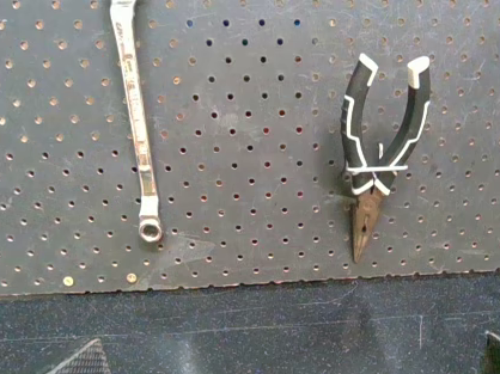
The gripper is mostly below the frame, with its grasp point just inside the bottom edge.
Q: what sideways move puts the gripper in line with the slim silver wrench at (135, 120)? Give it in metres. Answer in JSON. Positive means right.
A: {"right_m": -0.123}
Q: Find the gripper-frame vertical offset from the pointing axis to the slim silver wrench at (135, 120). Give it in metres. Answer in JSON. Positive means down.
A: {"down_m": -0.011}
